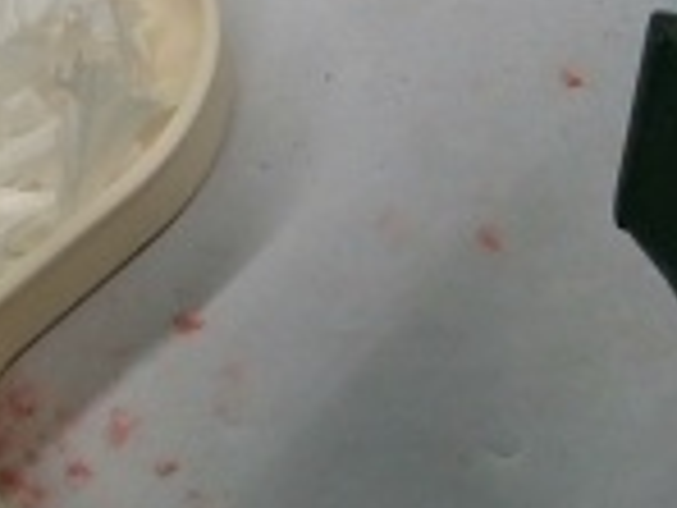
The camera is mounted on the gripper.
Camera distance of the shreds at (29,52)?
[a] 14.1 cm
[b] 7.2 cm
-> [a]
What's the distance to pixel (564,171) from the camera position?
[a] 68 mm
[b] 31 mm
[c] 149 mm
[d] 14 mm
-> [c]
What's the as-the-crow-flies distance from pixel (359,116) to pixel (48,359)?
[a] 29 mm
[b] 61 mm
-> [b]
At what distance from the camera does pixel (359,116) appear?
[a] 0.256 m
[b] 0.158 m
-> [b]
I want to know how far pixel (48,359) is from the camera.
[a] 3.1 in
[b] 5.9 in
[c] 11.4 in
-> [b]
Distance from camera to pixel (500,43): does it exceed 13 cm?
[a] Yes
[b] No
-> [a]
